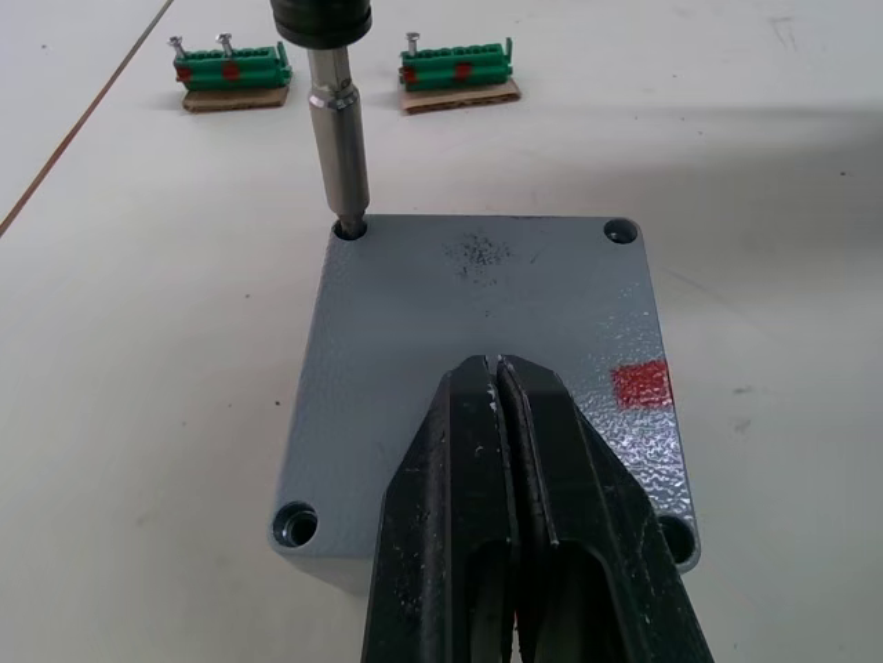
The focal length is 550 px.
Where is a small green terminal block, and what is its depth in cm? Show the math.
Location: (461, 65)
Opposite edges: (402, 61), (511, 66)
Size in pixels = sqrt((511 - 402)^2 + (66 - 61)^2) = 109 px
Actual size: about 4.7 cm
Depth = focal length * actual size / size in pixels = 550 * 4.7 / 109 = 23.7 cm
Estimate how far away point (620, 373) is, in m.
0.103
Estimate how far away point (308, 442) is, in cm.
9.8
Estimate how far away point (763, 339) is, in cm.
17.1
